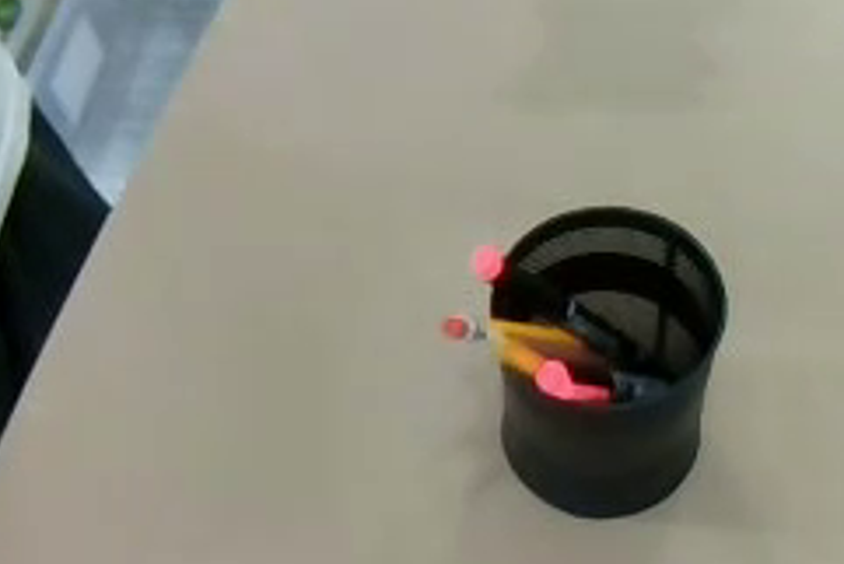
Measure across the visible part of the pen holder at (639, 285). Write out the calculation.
Real size ~ 12.1 cm
Edge pixels: (609, 208), (609, 516)
Size in pixels = 516 - 208 = 308 px
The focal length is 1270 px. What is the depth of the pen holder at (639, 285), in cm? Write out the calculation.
Depth = focal length * real size / size in pixels = 1270 * 12.1 / 308 = 49.9 cm
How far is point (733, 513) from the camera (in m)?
0.509
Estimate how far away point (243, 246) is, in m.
0.572
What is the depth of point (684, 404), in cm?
44.4
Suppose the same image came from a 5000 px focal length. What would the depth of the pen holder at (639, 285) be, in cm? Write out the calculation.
Depth = focal length * real size / size in pixels = 5000 * 12.1 / 308 = 196.4 cm
